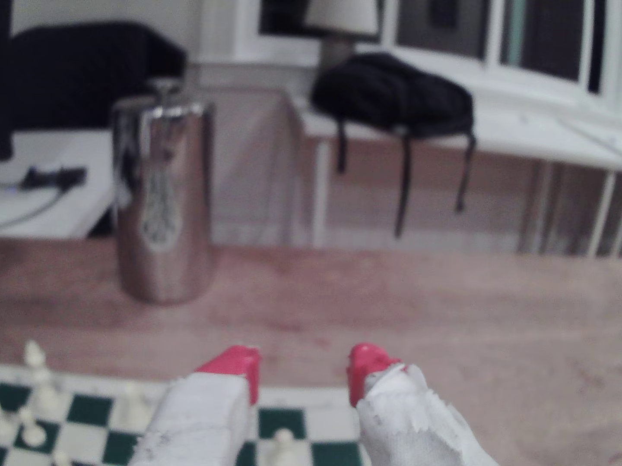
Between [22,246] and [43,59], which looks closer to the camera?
[22,246]

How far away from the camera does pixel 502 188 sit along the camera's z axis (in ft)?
6.758

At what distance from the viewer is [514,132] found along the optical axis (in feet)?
4.514

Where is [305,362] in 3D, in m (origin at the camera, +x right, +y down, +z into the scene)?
(-0.004, 0.098, 0.394)

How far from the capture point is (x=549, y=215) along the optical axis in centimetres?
204.9

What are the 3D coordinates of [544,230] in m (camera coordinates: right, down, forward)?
(1.004, -0.017, 2.094)

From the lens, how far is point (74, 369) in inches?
14.10

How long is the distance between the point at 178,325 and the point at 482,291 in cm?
28.6

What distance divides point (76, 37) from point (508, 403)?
1.303 meters

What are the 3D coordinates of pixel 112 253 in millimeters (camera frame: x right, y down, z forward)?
(-196, 19, 497)

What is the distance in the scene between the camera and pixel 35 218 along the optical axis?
1.840 ft

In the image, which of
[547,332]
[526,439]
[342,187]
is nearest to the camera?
[526,439]

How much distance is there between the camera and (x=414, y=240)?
84.92 inches

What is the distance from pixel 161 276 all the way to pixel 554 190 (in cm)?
194.5

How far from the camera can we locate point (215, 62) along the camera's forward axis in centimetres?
165.0

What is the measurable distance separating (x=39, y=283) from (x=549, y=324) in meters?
0.483

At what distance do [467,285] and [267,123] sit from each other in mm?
1349

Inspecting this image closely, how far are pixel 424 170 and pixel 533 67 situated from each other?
62.2cm

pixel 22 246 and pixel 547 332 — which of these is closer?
pixel 547 332

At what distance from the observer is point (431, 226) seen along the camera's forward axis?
2.133m

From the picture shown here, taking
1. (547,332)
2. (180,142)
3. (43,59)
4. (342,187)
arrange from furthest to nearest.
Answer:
(342,187), (43,59), (547,332), (180,142)

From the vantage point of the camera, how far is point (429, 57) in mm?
1784

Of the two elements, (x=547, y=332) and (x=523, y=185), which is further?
(x=523, y=185)
